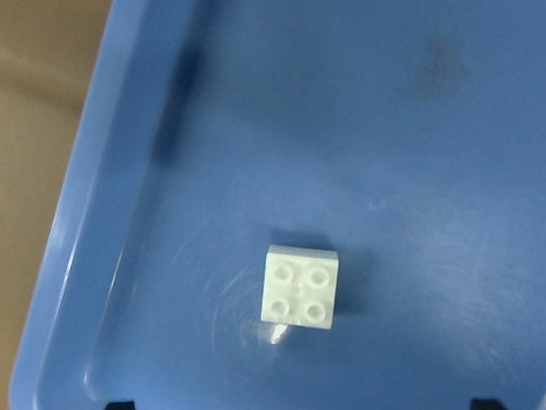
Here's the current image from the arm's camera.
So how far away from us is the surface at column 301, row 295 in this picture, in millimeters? 244 mm
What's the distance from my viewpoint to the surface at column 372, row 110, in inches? 9.8 in
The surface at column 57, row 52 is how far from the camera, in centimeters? 25.8 cm
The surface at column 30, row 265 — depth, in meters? 0.275 m
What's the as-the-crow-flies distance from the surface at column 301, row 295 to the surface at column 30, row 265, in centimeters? 14.0 cm
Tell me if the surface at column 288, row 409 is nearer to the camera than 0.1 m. no
